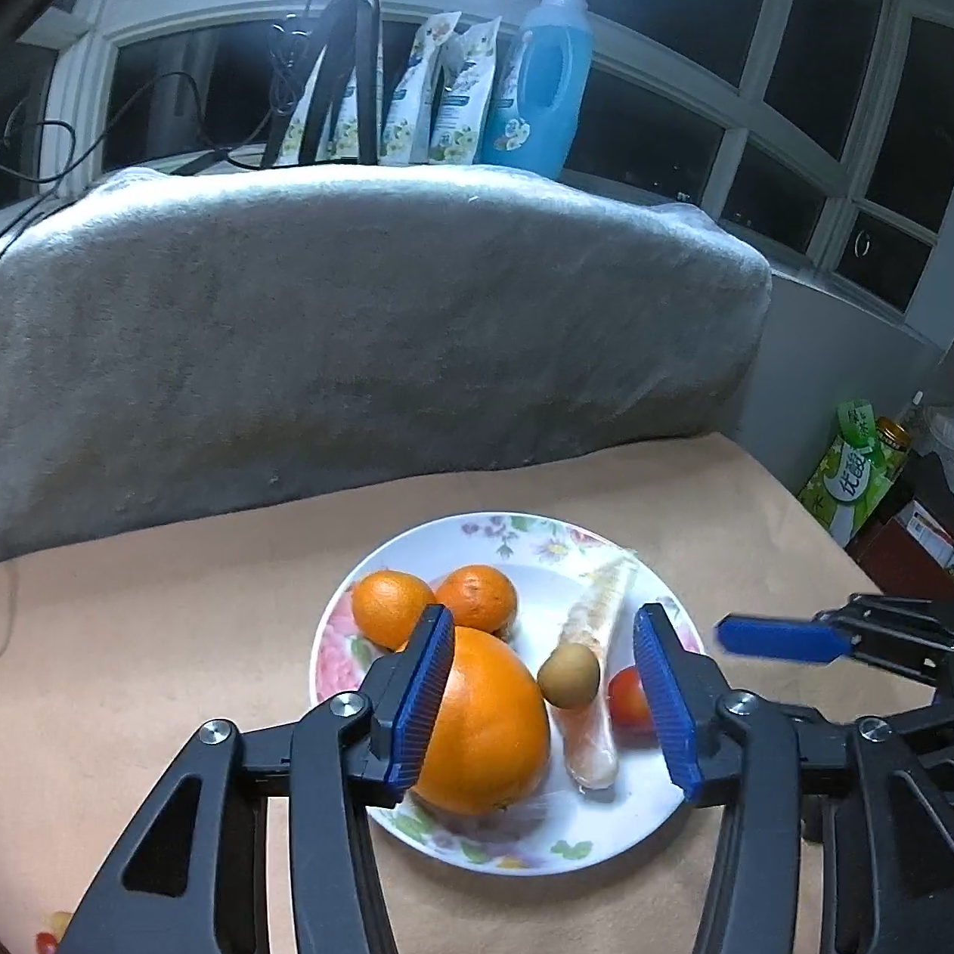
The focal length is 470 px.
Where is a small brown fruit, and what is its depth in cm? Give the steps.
Position in the image: (570, 675)
Edge pixels: (537, 676), (600, 676)
Apparent size = 600 − 537 = 63 px
True size ≈ 2.4 cm
Depth = focal length × true size / apparent size = 470 × 2.4 / 63 = 17.9 cm
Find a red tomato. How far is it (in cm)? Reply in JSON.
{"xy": [629, 696], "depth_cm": 17.7}
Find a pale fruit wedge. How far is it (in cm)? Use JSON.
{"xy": [592, 628], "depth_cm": 19.8}
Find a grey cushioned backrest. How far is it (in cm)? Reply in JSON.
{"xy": [326, 332], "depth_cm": 20.3}
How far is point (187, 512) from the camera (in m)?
0.223
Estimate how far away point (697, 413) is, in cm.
38.6
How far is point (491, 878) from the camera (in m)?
0.138
